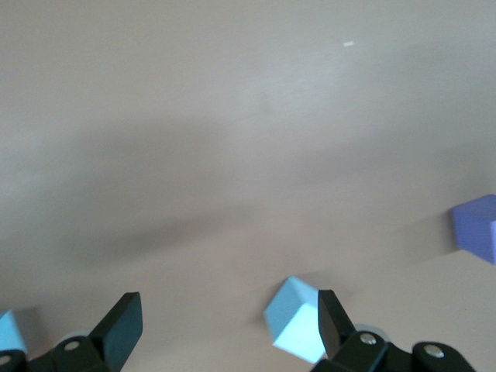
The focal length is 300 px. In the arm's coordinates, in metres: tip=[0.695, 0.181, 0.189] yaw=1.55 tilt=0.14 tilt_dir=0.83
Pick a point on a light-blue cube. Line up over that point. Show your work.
Light-blue cube: at (291, 314)
Spot straight below the gripper: (221, 204)
Error right in the picture ≈ 0.075 m
Error up in the picture ≈ -0.119 m
Picture right, in the arm's axes = (cos(yaw), sin(yaw)) = (cos(1.55), sin(1.55)) = (0.021, 1.000)
Picture up, in the arm's axes = (-sin(yaw), cos(yaw)) = (-1.000, 0.021)
Move = error right × picture right + error up × picture up = 0.075 × (0.021, 1.000) + (-0.119) × (-1.000, 0.021) = (0.121, 0.073) m
New position = tip + move = (0.695, 0.181) + (0.121, 0.073) = (0.816, 0.254) m
Distance to move = √(0.121² + 0.073²) = 0.141 m
Lined up to begin with (within 0.02 m)? 0.141 ≥ 0.02, so no
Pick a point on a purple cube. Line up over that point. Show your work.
Purple cube: at (474, 217)
Spot straight below the gripper: (221, 204)
Error right in the picture ≈ 0.309 m
Error up in the picture ≈ -0.023 m
Picture right, in the arm's axes = (cos(yaw), sin(yaw)) = (cos(1.55), sin(1.55)) = (0.021, 1.000)
Picture up, in the arm's axes = (-sin(yaw), cos(yaw)) = (-1.000, 0.021)
Move = error right × picture right + error up × picture up = 0.309 × (0.021, 1.000) + (-0.023) × (-1.000, 0.021) = (0.029, 0.309) m
New position = tip + move = (0.695, 0.181) + (0.029, 0.309) = (0.724, 0.490) m
Distance to move = √(0.029² + 0.309²) = 0.310 m
Lined up to begin with (within 0.02 m)? 0.310 ≥ 0.02, so no
